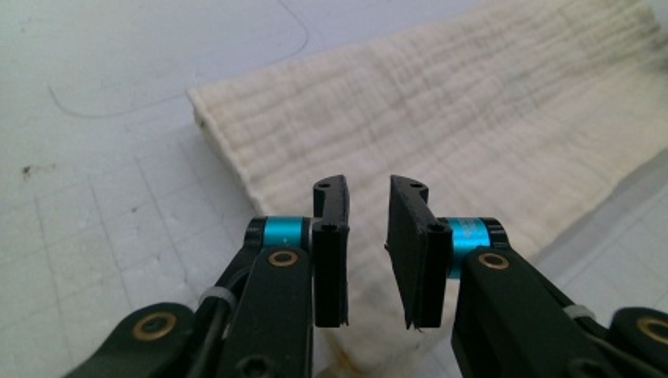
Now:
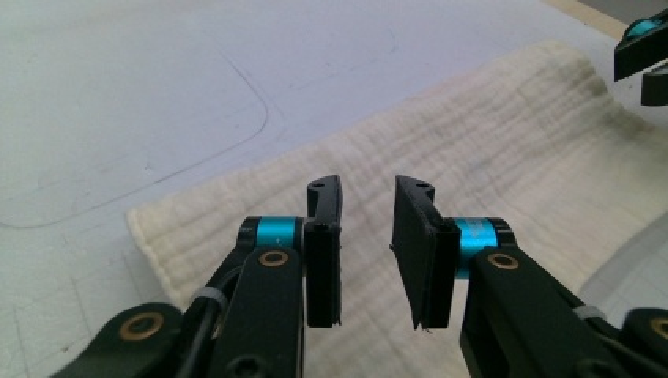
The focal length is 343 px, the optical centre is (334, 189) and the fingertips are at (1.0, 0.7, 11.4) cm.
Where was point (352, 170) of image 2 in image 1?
[394, 67]
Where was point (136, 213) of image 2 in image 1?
[196, 88]
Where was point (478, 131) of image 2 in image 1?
[517, 46]
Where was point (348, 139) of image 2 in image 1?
[390, 42]
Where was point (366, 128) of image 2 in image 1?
[407, 33]
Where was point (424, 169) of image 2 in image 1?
[463, 75]
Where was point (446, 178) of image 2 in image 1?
[485, 85]
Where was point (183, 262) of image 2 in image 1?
[240, 128]
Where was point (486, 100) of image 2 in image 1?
[526, 17]
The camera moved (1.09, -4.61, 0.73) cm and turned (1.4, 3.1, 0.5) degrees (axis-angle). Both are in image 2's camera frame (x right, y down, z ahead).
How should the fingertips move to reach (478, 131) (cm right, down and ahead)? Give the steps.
In image 1: (517, 46)
Lens distortion: small
Without the rotation = (517, 46) rotated by (-1.4, -3.1, -0.5) degrees = (491, 58)
Shift in y = 58 - 131 = -73 px
Pixels from centre = 58 - 189 = -131 px
Depth = (focal length * move down - pixels from centre * move ahead) / shift = (343 * (-4.61) - (-131) * 0.73) / (-73) = (-1581.23 - (-95.63)) / (-73) = -1485.6 / (-73) = 20.4 cm
Right of the camera = (x - centre x) * depth / focal length = (478 - 334) * 20.4 / 343 = 8.6 cm
Down from the camera = (y - centre y) * depth / focal length = (131 - 189) * 20.4 / 343 = -3.4 cm
From the fingertips = (right, down, depth) - fingertips = (8.6, -3.4, 20.4) - (1.0, 0.7, 11.4) = (7.6, -4.1, 9.0) cm
Between the fingers? no
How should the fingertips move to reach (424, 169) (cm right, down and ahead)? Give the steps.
In image 1: (463, 75)
Lens distortion: small
Without the rotation = (463, 75) rotated by (-1.4, -3.1, -0.5) degrees = (440, 85)
Shift in y = 85 - 169 = -84 px
Pixels from centre = 85 - 189 = -104 px
Depth = (focal length * move down - pixels from centre * move ahead) / shift = (343 * (-4.61) - (-104) * 0.73) / (-84) = (-1581.23 - (-75.92)) / (-84) = -1505.31 / (-84) = 17.9 cm
Right of the camera = (x - centre x) * depth / focal length = (424 - 334) * 17.9 / 343 = 4.7 cm
Down from the camera = (y - centre y) * depth / focal length = (169 - 189) * 17.9 / 343 = -1.0 cm
From the fingertips = (right, down, depth) - fingertips = (4.7, -1.0, 17.9) - (1.0, 0.7, 11.4) = (3.7, -1.7, 6.5) cm
Between the fingers? no
